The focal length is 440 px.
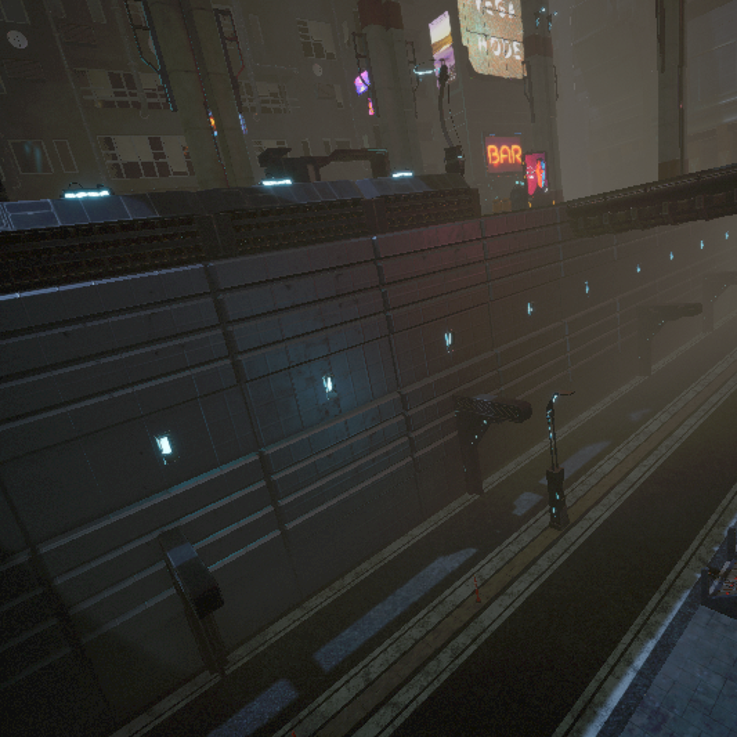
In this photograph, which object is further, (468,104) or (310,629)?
(468,104)

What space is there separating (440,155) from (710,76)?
2514 cm

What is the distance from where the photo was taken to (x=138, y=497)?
12539 mm

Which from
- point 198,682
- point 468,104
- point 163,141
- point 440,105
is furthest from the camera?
point 468,104

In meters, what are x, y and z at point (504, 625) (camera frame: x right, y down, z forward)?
(4.11, 7.78, 12.98)

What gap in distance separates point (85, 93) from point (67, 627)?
21.9 m

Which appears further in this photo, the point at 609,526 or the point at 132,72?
the point at 132,72

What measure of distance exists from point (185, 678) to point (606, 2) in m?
66.7

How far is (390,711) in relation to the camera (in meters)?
11.3

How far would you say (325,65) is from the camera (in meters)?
26.7

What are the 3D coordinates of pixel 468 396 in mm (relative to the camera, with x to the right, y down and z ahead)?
(4228, 1178, 18433)

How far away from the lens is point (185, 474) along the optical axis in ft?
43.4

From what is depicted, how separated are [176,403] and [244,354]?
94.2 inches

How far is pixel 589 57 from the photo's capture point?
1974 inches

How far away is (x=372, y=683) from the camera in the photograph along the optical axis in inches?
479

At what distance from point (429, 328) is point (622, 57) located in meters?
51.2

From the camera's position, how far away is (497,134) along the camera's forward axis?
34179mm

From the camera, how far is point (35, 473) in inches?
440

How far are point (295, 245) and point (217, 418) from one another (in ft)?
20.0

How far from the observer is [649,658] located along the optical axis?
36.2 ft

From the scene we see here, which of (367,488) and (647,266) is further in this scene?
(647,266)

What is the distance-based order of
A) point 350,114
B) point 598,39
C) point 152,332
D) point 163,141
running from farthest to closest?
point 598,39
point 350,114
point 163,141
point 152,332

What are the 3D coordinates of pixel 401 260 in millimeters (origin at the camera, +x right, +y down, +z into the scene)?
(1299, -4096, 16918)
